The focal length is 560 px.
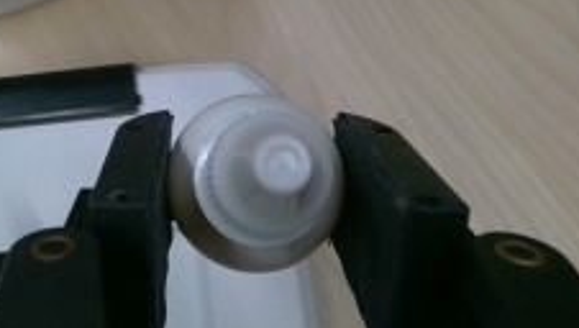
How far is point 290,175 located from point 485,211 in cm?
18.5

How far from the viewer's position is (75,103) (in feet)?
0.657

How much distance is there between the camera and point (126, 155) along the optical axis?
8.5cm

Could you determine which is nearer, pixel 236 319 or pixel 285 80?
pixel 236 319

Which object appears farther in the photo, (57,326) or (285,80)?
(285,80)

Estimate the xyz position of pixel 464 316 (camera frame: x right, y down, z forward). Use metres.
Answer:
(0.022, 0.019, 0.077)

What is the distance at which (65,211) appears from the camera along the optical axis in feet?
0.641

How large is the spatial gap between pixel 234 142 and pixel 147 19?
0.578 ft

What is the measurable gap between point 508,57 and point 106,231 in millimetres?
236

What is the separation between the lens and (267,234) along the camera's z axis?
8.9cm

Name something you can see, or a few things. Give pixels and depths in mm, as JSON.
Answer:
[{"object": "small round bottle", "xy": [257, 183], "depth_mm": 86}]

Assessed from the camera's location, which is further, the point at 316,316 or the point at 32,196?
the point at 316,316

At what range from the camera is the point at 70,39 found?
0.771 ft

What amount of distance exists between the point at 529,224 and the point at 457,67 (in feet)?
0.238

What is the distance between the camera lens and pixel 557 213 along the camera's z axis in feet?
0.845

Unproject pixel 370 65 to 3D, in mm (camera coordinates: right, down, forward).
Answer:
(35, -44, 256)

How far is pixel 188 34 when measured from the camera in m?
0.244

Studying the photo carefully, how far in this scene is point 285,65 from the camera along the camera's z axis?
249 millimetres
